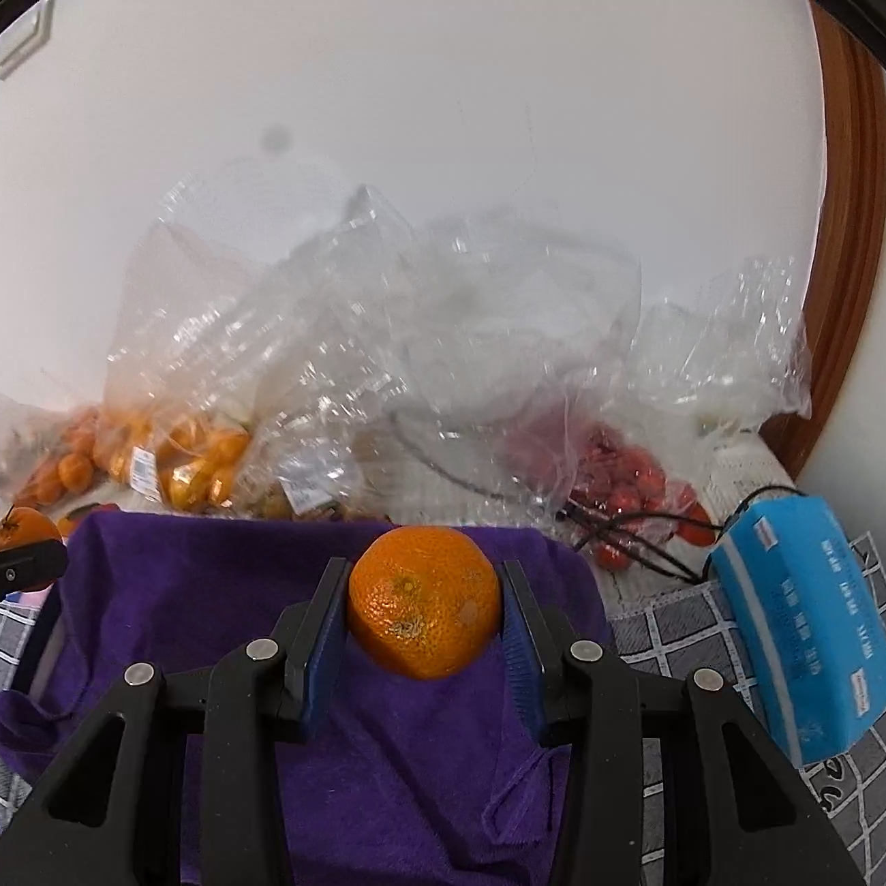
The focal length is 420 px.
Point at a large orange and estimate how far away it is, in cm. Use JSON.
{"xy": [425, 610], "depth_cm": 9.4}
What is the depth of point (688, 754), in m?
0.049
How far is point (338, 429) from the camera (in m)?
0.242
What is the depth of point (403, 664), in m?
0.093
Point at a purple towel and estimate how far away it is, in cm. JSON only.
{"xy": [418, 782], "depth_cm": 15.5}
